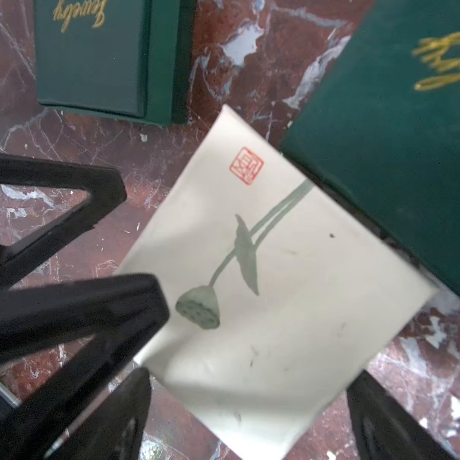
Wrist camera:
In the wrist camera image, the vertical offset of the red stamp from the gripper's pointing line is 7 centimetres up.
In the wrist camera image, the vertical offset of the green jewelry box at pixel (113, 48) from the gripper's pointing line is 10 centimetres up.
The lateral correction needed for the green jewelry box at pixel (113, 48) is to the left.
Ignoring sideways offset, the green jewelry box at pixel (113, 48) is ahead of the fingertips along the gripper's axis by 8 centimetres.
The forward offset of the red stamp from the gripper's fingertips along the approach axis is 2 centimetres.
